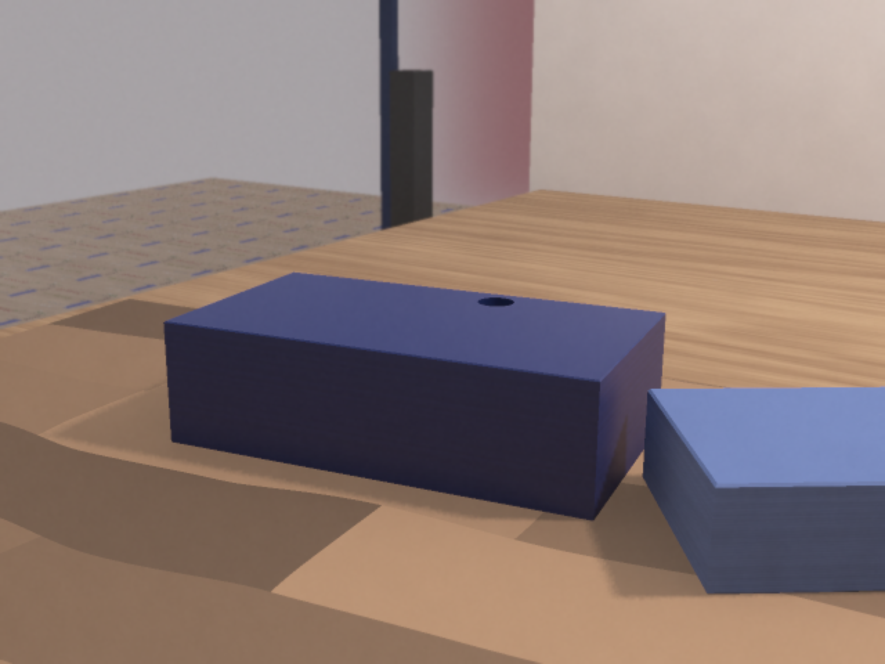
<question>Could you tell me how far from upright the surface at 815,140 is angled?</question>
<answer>Around 0°.</answer>
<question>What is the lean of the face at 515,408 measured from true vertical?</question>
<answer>Around 0°.</answer>
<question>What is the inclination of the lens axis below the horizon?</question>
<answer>Around 16°.</answer>
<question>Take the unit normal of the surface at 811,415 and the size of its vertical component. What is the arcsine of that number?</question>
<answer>Around 90°.</answer>
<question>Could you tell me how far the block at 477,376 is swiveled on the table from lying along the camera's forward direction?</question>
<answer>Around 66°.</answer>
